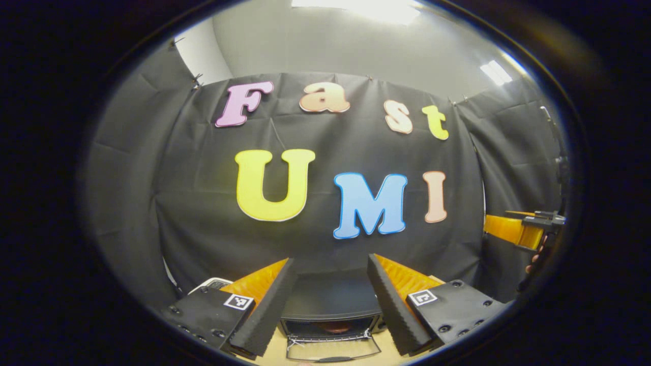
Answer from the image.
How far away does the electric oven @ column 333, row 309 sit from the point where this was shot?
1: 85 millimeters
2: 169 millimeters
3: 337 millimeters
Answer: 3: 337 millimeters
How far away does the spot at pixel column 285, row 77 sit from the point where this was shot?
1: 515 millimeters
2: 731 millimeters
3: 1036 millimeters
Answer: 2: 731 millimeters
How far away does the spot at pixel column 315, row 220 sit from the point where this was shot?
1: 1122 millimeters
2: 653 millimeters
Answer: 2: 653 millimeters
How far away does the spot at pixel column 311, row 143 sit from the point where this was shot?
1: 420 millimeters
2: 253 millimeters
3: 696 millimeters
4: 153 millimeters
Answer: 3: 696 millimeters
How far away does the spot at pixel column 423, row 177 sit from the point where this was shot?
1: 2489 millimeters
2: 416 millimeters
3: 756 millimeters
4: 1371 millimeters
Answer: 3: 756 millimeters
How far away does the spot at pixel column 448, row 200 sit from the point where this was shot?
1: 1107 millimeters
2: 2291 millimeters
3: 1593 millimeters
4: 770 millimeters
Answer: 4: 770 millimeters
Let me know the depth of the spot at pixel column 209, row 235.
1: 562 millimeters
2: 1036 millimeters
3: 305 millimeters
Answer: 1: 562 millimeters
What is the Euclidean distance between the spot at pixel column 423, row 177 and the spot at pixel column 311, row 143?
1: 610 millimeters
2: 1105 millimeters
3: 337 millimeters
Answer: 1: 610 millimeters
